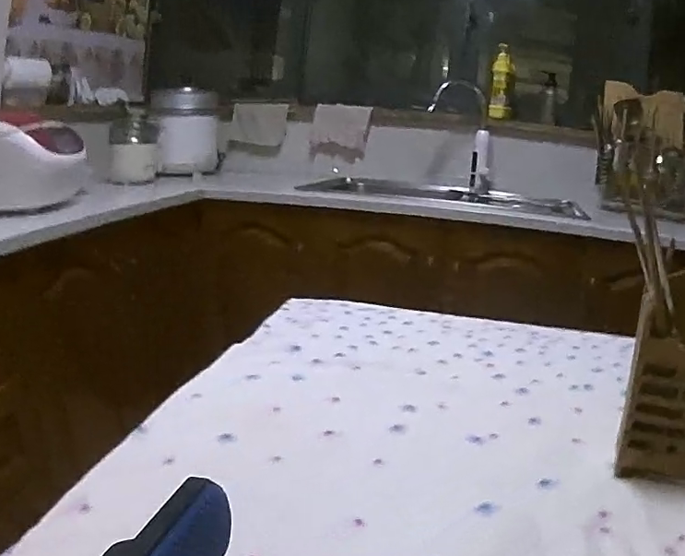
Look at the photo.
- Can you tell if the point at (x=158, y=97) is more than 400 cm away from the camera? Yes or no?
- no
